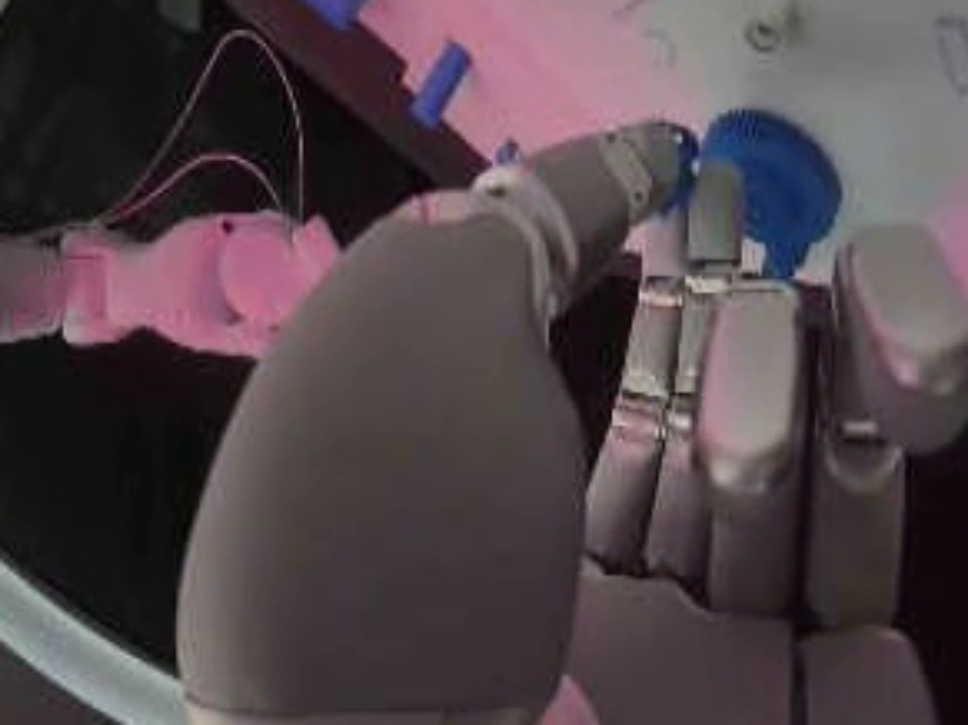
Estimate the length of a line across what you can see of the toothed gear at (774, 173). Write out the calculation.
Actual size ~ 5.3 cm
Edges: (736, 110), (817, 244)
Apparent size = sqrt((817 - 736)**2 + (244 - 110)**2) = 157 px
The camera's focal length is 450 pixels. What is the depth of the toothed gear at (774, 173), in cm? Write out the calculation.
Distance = focal length * actual size / apparent size = 450 * 5.3 / 157 = 15.2 cm
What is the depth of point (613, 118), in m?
0.214
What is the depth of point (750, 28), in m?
0.105
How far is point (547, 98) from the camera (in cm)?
23.5
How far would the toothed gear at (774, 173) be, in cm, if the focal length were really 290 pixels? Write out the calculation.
Distance = focal length * actual size / apparent size = 290 * 5.3 / 157 = 9.8 cm
